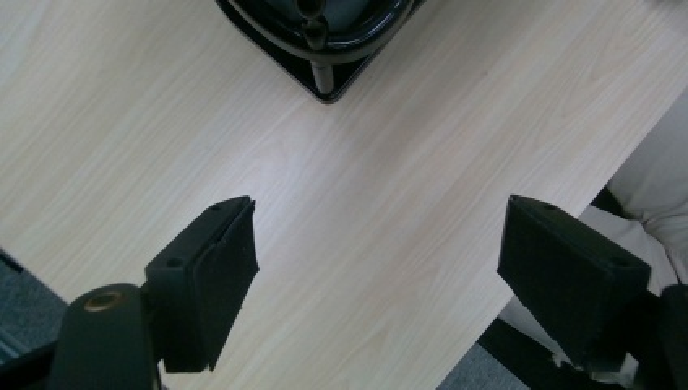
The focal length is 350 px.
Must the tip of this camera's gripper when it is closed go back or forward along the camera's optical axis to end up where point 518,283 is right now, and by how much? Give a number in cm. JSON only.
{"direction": "back", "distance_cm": 2.1}

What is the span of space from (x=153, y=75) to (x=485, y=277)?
0.356m

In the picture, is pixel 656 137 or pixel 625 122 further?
pixel 656 137

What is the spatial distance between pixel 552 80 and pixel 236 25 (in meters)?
0.286

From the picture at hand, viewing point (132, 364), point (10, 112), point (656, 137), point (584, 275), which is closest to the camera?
point (132, 364)

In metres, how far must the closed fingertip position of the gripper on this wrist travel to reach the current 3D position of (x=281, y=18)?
0.149

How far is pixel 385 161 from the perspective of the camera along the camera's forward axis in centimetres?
32.2

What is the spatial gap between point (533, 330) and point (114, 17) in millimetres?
577

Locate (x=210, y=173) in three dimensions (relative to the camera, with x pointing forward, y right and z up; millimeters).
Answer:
(320, -122, 20)

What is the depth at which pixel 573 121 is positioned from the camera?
0.322m

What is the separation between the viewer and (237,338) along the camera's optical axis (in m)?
0.321

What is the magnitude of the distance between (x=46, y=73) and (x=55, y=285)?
0.192 m

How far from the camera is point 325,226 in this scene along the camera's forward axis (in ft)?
1.054

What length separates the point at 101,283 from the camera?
1.046 feet

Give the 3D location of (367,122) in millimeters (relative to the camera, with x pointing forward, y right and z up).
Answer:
(321, 21, 66)

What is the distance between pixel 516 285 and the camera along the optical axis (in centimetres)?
9.3

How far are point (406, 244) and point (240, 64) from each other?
0.732ft

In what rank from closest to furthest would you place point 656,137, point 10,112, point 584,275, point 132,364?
1. point 132,364
2. point 584,275
3. point 10,112
4. point 656,137

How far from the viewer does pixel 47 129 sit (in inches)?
12.52

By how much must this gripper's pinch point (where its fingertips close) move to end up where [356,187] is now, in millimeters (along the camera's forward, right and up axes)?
(208, 1, 14)

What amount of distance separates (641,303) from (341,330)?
282 millimetres

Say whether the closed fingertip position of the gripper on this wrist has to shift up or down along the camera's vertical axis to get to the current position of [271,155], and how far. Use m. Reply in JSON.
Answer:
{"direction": "up", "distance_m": 0.044}

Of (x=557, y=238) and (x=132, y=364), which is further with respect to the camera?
(x=557, y=238)

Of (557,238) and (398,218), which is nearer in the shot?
(557,238)

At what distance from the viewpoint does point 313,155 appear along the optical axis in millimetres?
321

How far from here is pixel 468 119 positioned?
322 mm

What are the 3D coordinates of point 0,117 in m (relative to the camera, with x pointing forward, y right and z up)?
(0.317, -0.311, 0.070)
